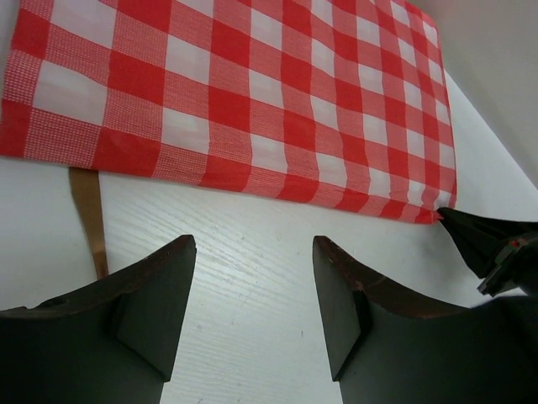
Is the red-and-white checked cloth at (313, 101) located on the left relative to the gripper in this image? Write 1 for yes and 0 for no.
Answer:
0
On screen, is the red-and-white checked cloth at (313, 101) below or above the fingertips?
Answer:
above
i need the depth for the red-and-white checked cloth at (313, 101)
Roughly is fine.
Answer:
29 centimetres
